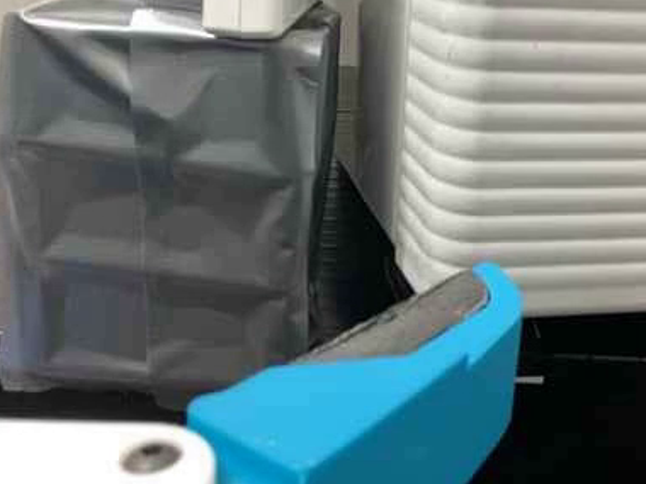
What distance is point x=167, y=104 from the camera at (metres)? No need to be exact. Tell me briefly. The depth of point x=167, y=104 is 0.20 m.
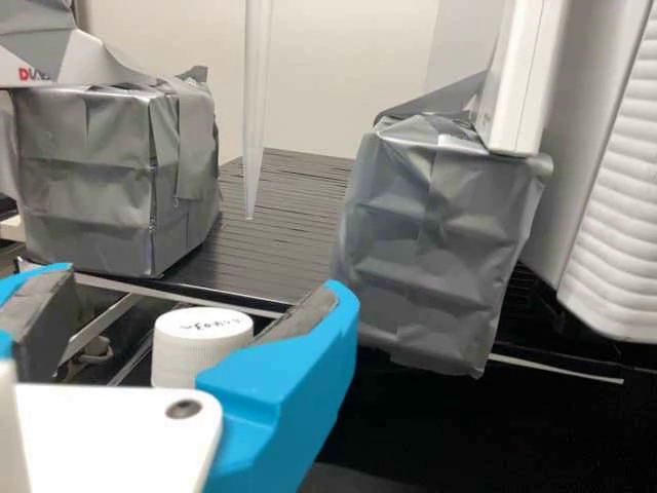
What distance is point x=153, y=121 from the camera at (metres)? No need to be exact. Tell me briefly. The depth of point x=153, y=121 is 0.26 m.
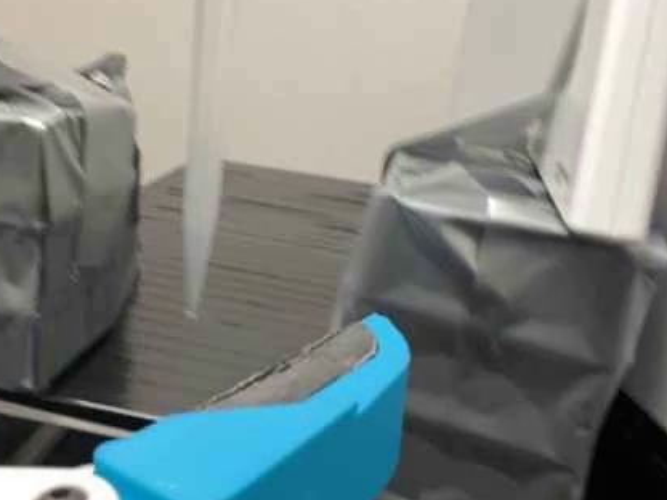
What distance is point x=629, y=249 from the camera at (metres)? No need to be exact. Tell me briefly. The depth of point x=629, y=249 is 0.20 m.
